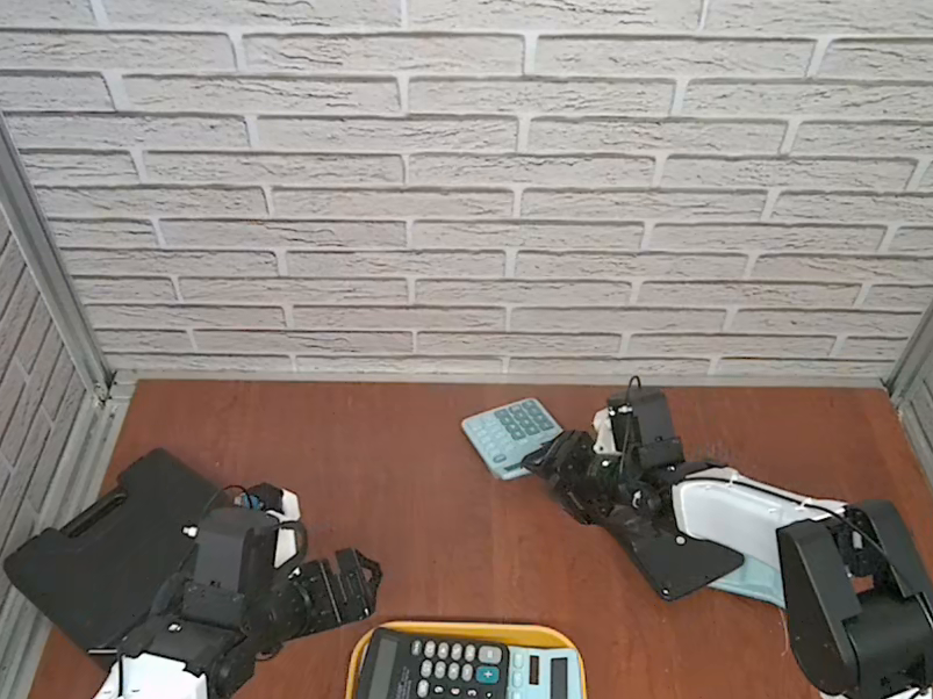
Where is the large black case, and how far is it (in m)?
(92, 571), 0.965 m
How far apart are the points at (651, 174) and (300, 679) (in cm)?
72.4
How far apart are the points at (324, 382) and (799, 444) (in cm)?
67.9
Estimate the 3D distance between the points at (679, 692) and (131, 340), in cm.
88.8
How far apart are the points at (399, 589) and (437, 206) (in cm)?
47.8
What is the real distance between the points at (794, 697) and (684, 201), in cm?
60.4
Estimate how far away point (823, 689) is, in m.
0.616
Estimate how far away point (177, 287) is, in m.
1.152
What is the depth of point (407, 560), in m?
1.045
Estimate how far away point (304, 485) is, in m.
1.109
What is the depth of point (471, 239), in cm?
109.2
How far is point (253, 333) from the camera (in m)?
1.213
